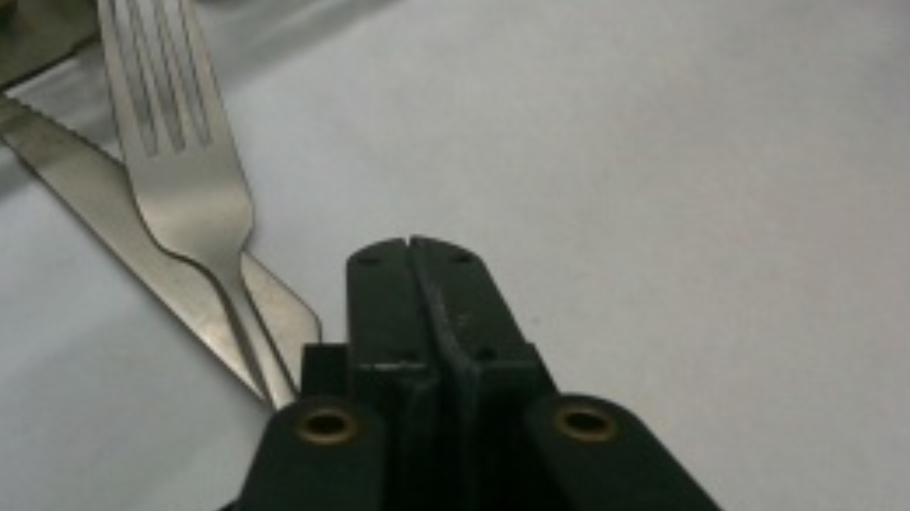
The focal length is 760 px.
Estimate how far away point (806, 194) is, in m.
0.197
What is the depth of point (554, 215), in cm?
17.9
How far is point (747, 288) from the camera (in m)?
0.180
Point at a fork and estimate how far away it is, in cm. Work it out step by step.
Location: (190, 183)
Endpoints: (139, 199), (239, 169)
Size in the image = √((239 − 139)² + (199 − 169)²) = 104 px
Real size ≈ 2.3 cm
Distance = focal length × real size / size in the image = 760 × 2.3 / 104 = 16.8 cm
